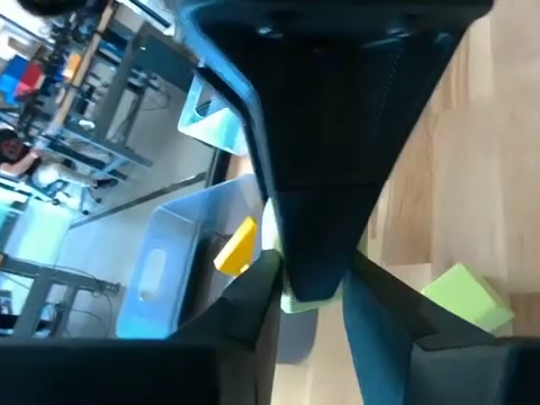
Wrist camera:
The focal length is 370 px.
Q: what is distance between point (70, 138) and point (324, 117)
A) 344.4 centimetres
B) 487.7 centimetres
A: A) 344.4 centimetres
Q: Compute the norm of the vector from point (282, 108) to point (69, 135).
A) 173.5 centimetres
B) 329.7 centimetres
C) 48.1 centimetres
D) 91.3 centimetres
A: B) 329.7 centimetres
Q: How far does point (324, 117) lie from the point of view of this shot?
A) 14.5 centimetres
B) 6.7 centimetres
A: B) 6.7 centimetres
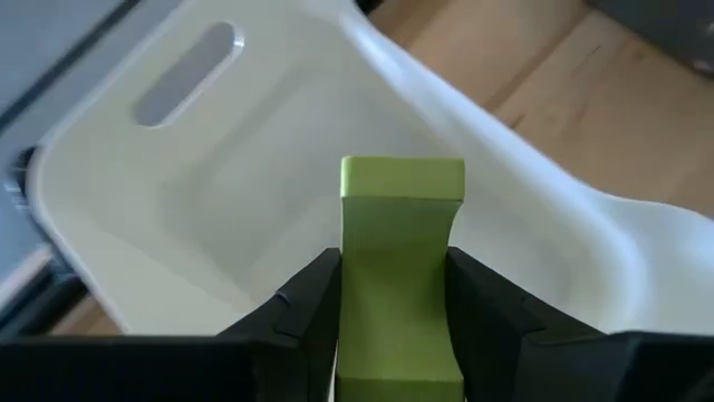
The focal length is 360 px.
Q: what is distance between point (465, 212) and point (267, 164)
A) 10.8 centimetres
B) 20.5 centimetres
C) 38.8 centimetres
A: A) 10.8 centimetres
Q: Compute the norm of the vector from point (687, 64) to point (590, 51).
A) 4.5 centimetres
B) 2.3 centimetres
A: A) 4.5 centimetres
Q: How far does point (266, 103) lie from the point of view of this shot?
A) 13.4 centimetres
B) 19.9 centimetres
A: B) 19.9 centimetres
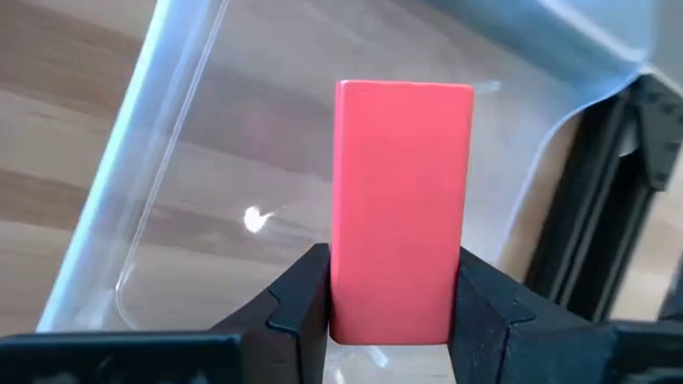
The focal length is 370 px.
Q: what is distance between point (358, 73) and point (51, 154)
A) 8.4 centimetres
B) 5.6 centimetres
C) 18.7 centimetres
D) 12.6 centimetres
A: D) 12.6 centimetres
Q: Compute the norm of the vector from point (682, 126) to point (553, 215).
A) 11.1 centimetres
B) 5.3 centimetres
C) 23.1 centimetres
A: A) 11.1 centimetres
Q: How far does point (485, 305) lie from the point of view of this shot?
A) 14.8 centimetres
B) 6.8 centimetres
A: B) 6.8 centimetres
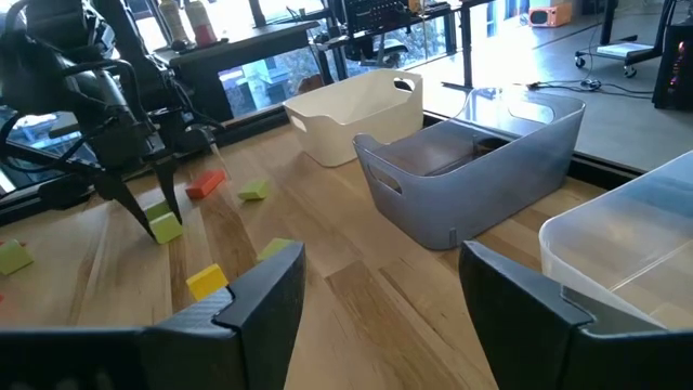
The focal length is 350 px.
Q: what is distance between point (230, 354) and point (83, 205)
A) 68.7 centimetres
B) 45.3 centimetres
A: A) 68.7 centimetres
Q: Compute the norm of the vector from point (560, 23) to point (274, 281).
A) 2536.6 centimetres
B) 538.0 centimetres
C) 1168.2 centimetres
A: B) 538.0 centimetres
Q: How far does point (560, 23) lie from the point of view of this shot?
A) 239.4 centimetres
B) 767.8 centimetres
C) 428.7 centimetres
A: C) 428.7 centimetres
